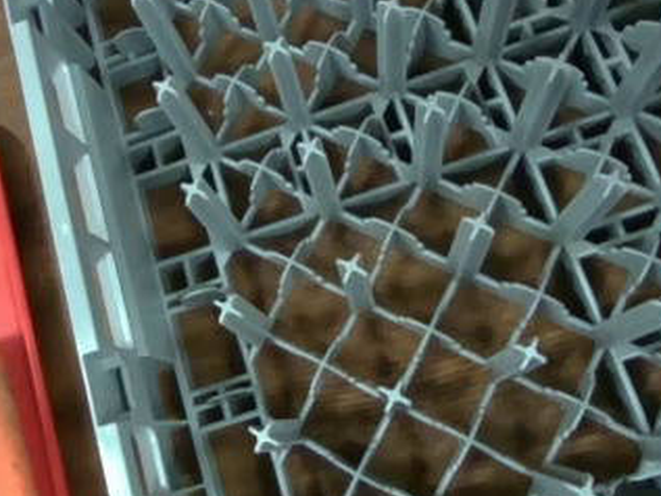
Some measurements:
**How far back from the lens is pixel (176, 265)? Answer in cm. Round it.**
Close to 36 centimetres.

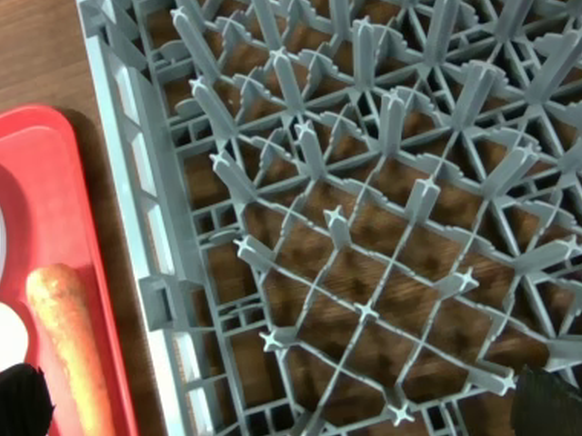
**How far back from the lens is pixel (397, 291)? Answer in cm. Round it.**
Close to 34 centimetres.

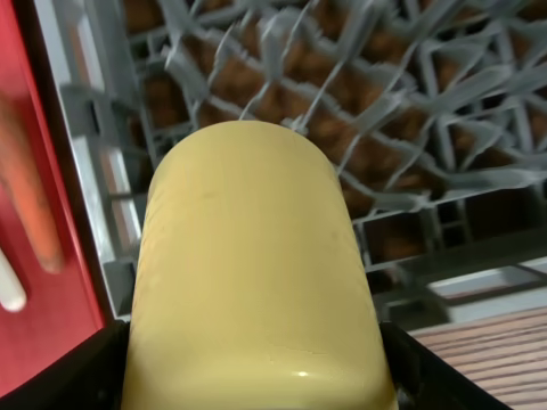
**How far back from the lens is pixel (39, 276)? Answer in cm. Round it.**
Close to 29 centimetres.

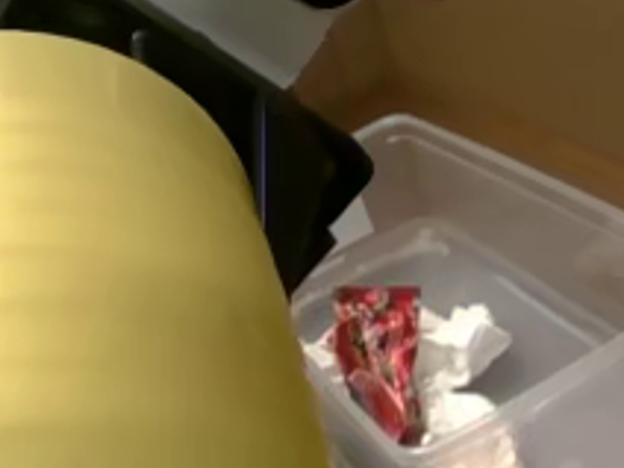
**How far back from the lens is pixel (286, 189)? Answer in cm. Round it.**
Close to 18 centimetres.

